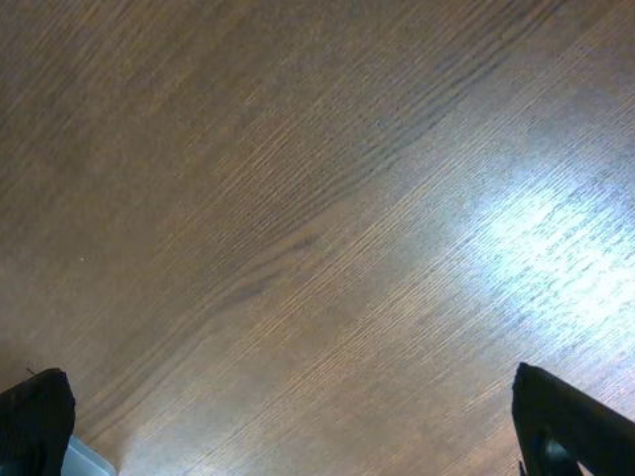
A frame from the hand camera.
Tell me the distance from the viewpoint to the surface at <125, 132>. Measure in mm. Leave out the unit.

269

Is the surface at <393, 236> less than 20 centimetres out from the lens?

Nope

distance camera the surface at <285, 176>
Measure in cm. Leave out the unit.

28.7

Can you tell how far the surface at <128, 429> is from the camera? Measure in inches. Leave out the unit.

12.8

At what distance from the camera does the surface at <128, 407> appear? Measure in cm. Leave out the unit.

32.1

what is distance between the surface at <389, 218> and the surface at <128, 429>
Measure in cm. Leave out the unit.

25.9

